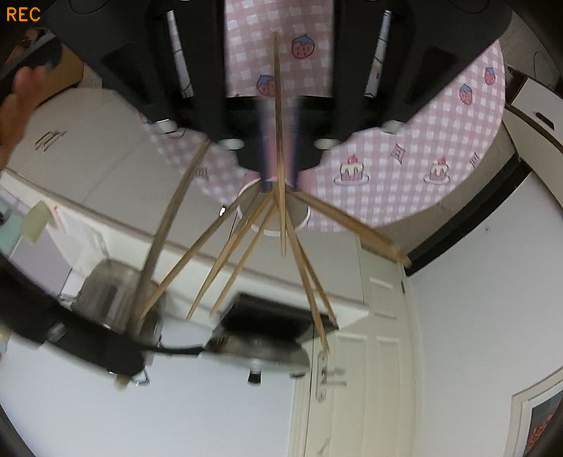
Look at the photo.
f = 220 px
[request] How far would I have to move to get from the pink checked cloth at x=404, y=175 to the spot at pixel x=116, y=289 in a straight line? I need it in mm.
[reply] 643 mm
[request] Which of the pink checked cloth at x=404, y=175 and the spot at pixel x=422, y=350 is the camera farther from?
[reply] the spot at pixel x=422, y=350
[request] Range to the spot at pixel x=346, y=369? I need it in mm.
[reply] 912 mm
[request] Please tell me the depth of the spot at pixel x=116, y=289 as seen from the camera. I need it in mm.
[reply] 413 mm
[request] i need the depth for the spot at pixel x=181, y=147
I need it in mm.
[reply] 287 mm
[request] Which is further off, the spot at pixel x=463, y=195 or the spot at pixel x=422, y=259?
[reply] the spot at pixel x=422, y=259
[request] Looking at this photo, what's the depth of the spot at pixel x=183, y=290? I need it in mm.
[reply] 529 mm
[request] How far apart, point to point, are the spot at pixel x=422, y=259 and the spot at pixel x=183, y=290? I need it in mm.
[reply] 1658 mm
